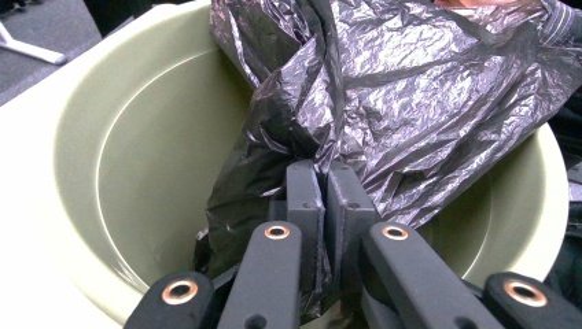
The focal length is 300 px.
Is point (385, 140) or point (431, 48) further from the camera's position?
point (431, 48)

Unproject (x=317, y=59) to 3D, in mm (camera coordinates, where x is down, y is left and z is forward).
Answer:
(-46, -12, 130)

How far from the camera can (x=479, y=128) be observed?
0.398 ft

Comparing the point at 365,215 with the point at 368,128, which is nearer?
the point at 365,215

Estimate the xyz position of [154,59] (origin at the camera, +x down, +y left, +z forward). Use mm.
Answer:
(-64, 84, 181)

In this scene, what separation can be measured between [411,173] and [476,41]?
7.8 centimetres

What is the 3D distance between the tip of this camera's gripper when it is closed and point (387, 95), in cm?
5.0

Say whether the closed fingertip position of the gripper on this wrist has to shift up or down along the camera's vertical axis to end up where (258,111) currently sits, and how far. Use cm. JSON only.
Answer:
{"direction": "up", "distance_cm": 2.8}

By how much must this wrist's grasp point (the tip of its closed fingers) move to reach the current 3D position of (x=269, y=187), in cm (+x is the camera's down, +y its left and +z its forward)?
(0.2, 1.8, 1.0)

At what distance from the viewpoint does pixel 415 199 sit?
0.353 ft

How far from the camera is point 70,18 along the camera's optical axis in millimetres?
1887

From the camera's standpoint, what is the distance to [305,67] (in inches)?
4.88

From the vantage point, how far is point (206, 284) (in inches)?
2.25

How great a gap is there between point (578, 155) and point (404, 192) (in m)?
0.512

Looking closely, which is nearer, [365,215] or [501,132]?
[365,215]

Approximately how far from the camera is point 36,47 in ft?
5.286

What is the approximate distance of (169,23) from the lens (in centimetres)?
18.1

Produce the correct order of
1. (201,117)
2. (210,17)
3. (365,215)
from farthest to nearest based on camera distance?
1. (201,117)
2. (210,17)
3. (365,215)

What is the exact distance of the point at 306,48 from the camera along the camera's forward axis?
13.2cm

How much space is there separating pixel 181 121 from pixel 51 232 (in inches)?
4.87

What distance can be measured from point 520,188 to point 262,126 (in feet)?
0.363

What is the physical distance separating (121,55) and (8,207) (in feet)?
0.894

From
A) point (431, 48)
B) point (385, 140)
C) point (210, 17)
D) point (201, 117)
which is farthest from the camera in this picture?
point (201, 117)

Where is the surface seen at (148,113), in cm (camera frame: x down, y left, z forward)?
(-3.2, 8.8, 18.5)

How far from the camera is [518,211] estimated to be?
4.62 inches

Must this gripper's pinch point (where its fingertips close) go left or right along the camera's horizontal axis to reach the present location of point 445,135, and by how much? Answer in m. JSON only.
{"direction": "right", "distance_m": 0.050}

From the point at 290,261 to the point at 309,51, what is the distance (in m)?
0.100
